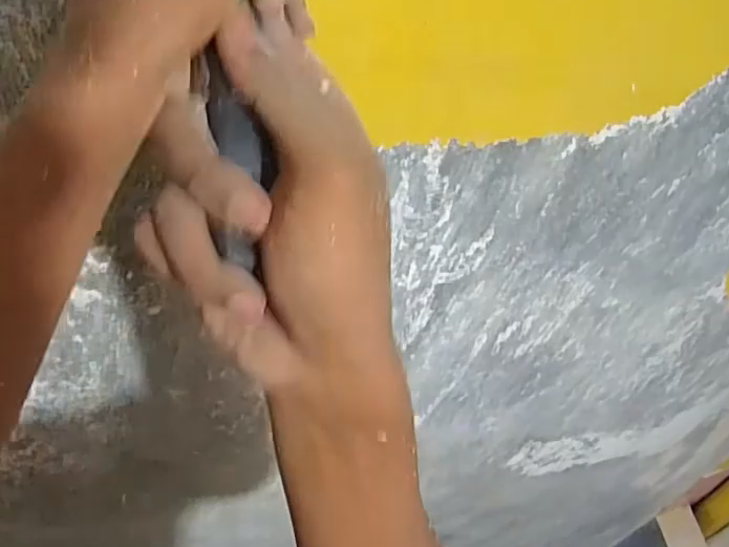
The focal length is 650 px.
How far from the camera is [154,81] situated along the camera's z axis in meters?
0.188

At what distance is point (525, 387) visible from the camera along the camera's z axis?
72.3cm

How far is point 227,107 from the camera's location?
207 mm

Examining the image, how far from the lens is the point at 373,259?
0.681 feet

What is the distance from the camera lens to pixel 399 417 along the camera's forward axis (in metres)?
0.249

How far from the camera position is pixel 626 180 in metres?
0.509

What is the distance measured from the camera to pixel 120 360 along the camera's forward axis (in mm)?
463

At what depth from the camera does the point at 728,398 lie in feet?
3.647

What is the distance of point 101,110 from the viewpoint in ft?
0.579
